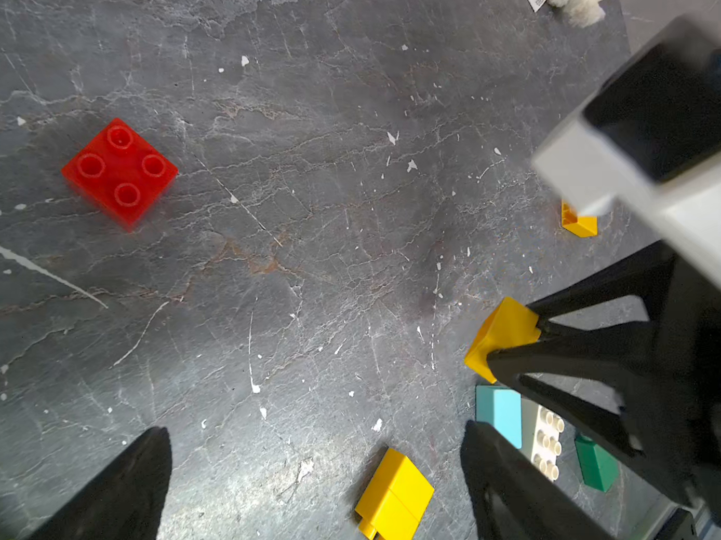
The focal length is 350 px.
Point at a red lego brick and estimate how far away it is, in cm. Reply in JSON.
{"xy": [119, 171], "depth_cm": 14.5}
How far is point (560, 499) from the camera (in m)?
0.066
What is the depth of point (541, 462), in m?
0.252
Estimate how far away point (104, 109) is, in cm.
16.3
